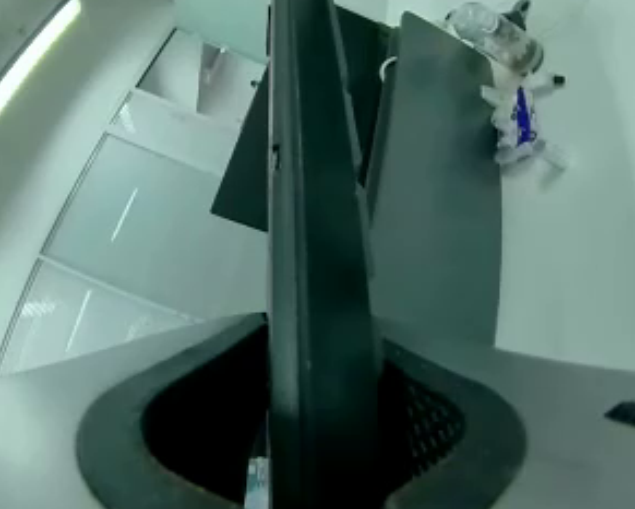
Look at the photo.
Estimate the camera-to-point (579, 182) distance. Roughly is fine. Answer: 41 centimetres
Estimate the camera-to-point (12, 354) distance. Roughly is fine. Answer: 197 centimetres
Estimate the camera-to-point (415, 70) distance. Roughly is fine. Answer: 52 centimetres
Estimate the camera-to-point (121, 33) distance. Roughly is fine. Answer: 249 centimetres
